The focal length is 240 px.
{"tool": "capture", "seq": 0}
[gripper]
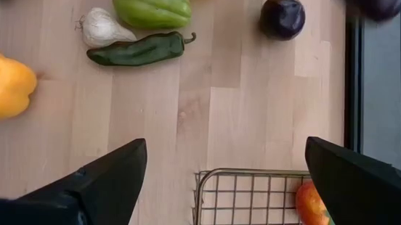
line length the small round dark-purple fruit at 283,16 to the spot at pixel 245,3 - 7.1 cm
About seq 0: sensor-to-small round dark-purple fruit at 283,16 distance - 34.0 cm
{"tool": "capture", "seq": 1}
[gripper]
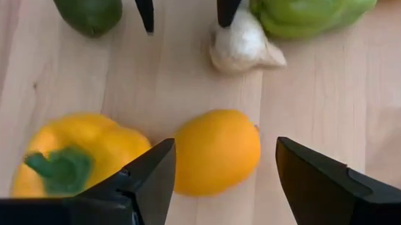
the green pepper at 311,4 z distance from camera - 16.8 cm
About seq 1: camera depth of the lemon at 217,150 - 15.1 cm
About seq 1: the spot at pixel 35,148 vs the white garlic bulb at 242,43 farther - the white garlic bulb at 242,43
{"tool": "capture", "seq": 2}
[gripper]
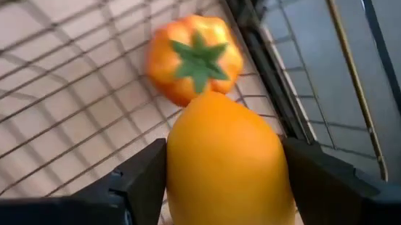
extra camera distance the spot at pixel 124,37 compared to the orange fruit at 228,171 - 13.2 cm
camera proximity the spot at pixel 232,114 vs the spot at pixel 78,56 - the spot at pixel 232,114
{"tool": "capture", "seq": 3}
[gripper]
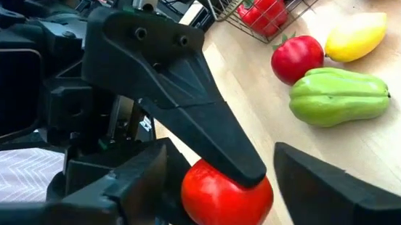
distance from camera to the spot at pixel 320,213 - 6.6 cm
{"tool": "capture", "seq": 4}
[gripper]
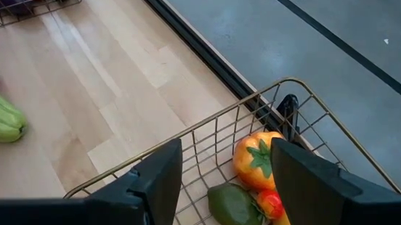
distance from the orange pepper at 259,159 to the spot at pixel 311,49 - 142.6 cm
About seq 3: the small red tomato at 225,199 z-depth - 8.4 cm
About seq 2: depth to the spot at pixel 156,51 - 18.4 cm
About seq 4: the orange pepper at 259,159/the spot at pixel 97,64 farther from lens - the spot at pixel 97,64
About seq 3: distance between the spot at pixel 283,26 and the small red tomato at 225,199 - 42.5 cm
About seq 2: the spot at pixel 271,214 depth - 9.0 cm
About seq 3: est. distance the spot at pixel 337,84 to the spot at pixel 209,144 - 23.7 cm
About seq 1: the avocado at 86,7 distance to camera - 18.2 cm
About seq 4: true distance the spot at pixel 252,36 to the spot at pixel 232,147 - 130.8 cm
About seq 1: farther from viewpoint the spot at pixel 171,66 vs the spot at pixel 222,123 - the spot at pixel 171,66
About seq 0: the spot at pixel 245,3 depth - 37.9 cm
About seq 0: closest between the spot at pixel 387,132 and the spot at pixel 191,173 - the spot at pixel 191,173
